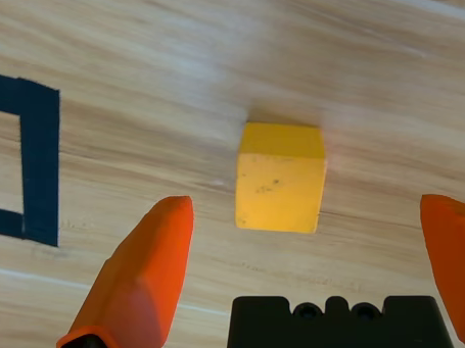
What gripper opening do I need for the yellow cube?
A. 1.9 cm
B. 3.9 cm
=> B. 3.9 cm
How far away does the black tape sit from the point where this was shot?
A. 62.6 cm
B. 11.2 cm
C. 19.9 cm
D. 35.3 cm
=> C. 19.9 cm
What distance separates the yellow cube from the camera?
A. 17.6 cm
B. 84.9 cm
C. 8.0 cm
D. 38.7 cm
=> A. 17.6 cm
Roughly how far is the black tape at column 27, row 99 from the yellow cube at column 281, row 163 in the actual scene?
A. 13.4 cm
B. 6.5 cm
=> A. 13.4 cm
